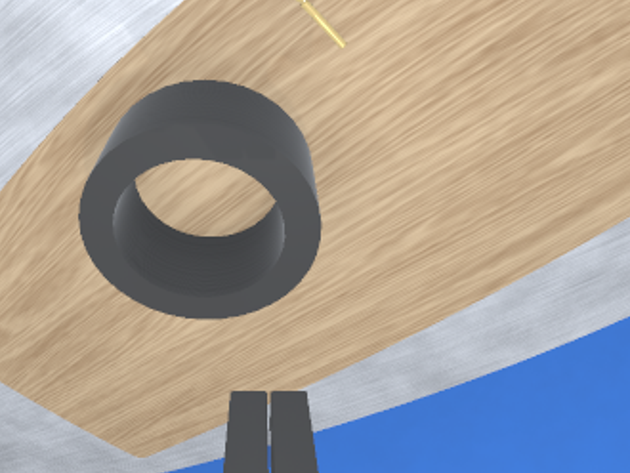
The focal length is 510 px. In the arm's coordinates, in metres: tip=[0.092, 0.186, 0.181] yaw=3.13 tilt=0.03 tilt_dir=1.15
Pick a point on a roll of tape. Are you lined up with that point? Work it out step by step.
Roll of tape: pixel (193, 260)
Spot straight below the gripper: (265, 138)
Offset right in the image: about -0.037 m
Offset up in the image: about -0.059 m
Image right, in the arm's axes = (cos(yaw), sin(yaw)) = (cos(3.13), sin(3.13)) = (-1.000, 0.012)
Image up, in the arm's axes = (-sin(yaw), cos(yaw)) = (-0.012, -1.000)
Move = offset right * image right + offset up * image up = -0.037 * (-1.000, 0.012) + (-0.059) * (-0.012, -1.000) = (0.038, 0.059) m
Goal = tip + move = (0.092, 0.186) + (0.038, 0.059) = (0.130, 0.245) m
Distance to move = sqrt(0.038^2 + 0.059^2) = 0.070 m
Lined up (within 0.02 m)? 0.070 >= 0.02, so no
